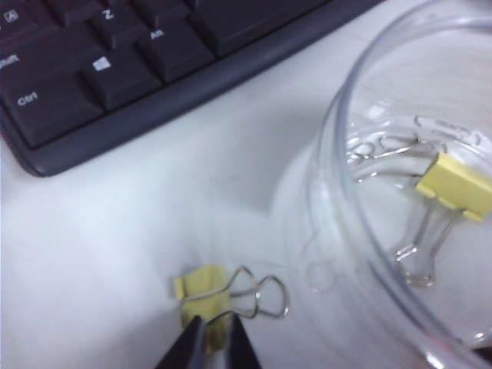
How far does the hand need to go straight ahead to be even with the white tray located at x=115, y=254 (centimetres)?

3 cm.

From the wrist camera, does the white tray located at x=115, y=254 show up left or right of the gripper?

Left.

